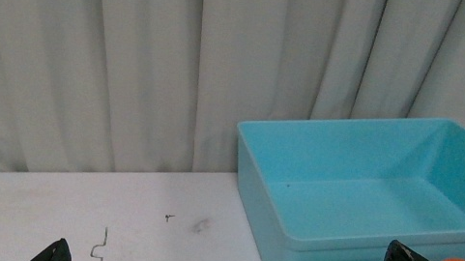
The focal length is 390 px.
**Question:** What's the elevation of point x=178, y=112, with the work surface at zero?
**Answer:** ~10.5cm

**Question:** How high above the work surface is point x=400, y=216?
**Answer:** ~0.0cm

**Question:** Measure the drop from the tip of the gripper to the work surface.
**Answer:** ~26.1cm

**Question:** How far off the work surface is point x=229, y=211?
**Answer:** ~0.0cm

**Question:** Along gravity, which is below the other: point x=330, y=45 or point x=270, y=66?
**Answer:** point x=270, y=66

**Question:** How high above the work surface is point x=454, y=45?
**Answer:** ~20.1cm

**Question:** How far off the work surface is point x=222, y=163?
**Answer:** ~1.5cm

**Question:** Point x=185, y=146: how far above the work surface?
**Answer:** ~4.6cm

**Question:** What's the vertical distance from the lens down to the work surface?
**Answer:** ~33.3cm

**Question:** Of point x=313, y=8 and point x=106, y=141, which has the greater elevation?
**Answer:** point x=313, y=8

